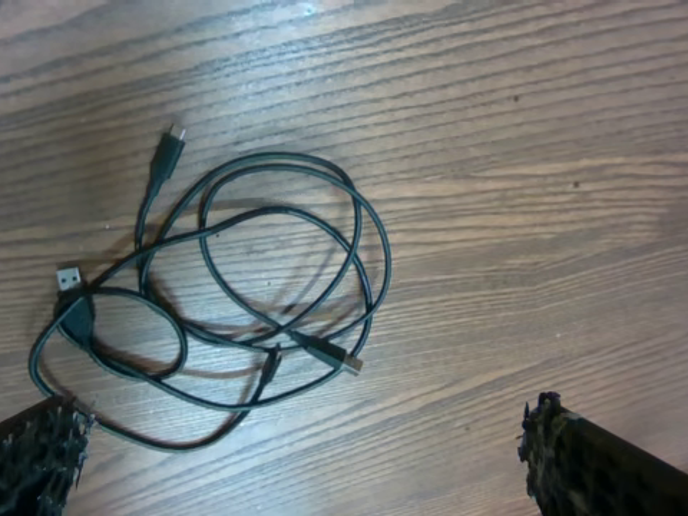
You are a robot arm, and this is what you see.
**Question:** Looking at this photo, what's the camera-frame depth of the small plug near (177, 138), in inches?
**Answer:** Around 9.7 in

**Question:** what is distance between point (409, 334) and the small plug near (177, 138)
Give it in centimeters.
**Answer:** Around 20.8 cm

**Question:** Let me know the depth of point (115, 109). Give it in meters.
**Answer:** Around 0.237 m

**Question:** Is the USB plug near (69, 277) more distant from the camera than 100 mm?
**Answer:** Yes

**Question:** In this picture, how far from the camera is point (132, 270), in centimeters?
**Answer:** Around 26.7 cm

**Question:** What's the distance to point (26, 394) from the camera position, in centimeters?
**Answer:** Around 27.4 cm

